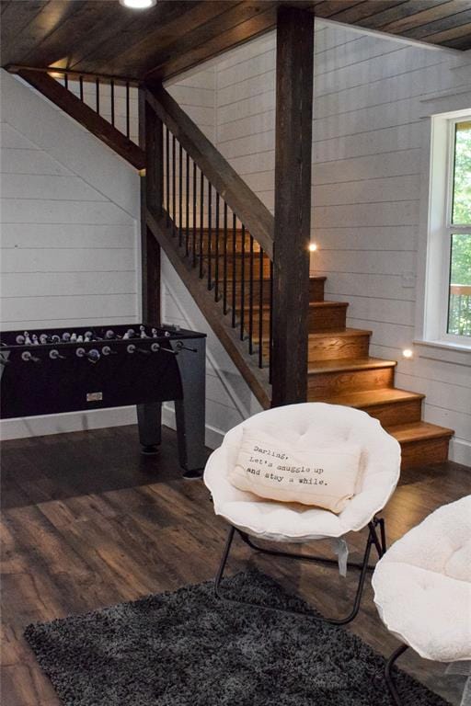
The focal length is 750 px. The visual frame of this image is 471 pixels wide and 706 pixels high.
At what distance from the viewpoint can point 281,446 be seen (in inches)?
119

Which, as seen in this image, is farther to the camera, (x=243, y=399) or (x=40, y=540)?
(x=243, y=399)

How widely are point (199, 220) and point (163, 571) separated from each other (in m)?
4.51

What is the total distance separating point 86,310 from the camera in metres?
5.70

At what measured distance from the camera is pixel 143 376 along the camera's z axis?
14.0 feet

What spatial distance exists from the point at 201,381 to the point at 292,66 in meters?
1.83

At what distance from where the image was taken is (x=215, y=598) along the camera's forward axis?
9.60 ft

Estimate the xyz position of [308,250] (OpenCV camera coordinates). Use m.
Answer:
(0.40, -0.56, 4.08)

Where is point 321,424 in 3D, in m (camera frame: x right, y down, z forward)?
(0.37, 0.30, 3.19)

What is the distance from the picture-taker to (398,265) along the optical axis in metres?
5.16

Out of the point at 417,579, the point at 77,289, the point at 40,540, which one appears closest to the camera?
the point at 417,579

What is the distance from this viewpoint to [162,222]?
5.50 m

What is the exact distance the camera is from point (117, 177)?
5.66 meters

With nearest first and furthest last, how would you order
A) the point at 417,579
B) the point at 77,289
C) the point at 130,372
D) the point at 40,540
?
the point at 417,579 → the point at 40,540 → the point at 130,372 → the point at 77,289

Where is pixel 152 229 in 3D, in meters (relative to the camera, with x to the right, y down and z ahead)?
(-0.62, -0.93, 5.60)

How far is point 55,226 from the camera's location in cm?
551

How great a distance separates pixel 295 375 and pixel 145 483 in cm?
111

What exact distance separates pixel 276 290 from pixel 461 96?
177 centimetres

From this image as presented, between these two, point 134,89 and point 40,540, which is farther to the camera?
point 134,89

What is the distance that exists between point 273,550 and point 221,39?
2.86m

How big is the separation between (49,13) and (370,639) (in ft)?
11.1

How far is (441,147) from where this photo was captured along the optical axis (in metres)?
4.85
